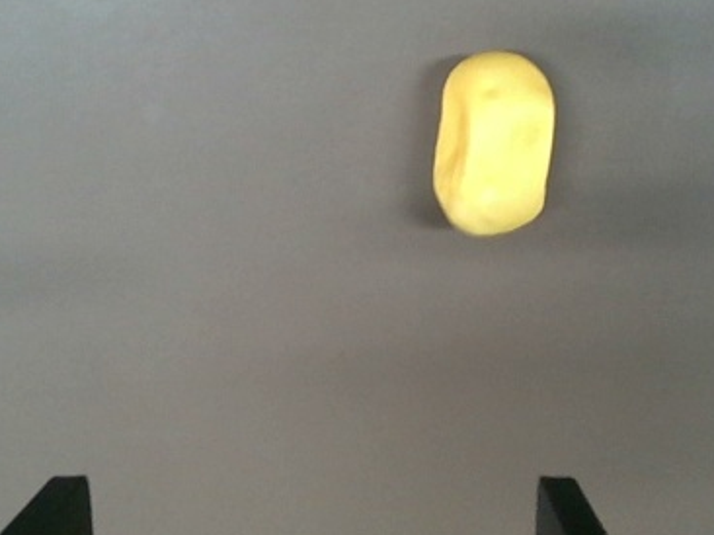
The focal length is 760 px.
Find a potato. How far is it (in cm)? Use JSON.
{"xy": [494, 145], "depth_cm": 36.3}
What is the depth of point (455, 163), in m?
0.369
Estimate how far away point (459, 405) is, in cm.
45.2
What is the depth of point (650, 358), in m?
0.441
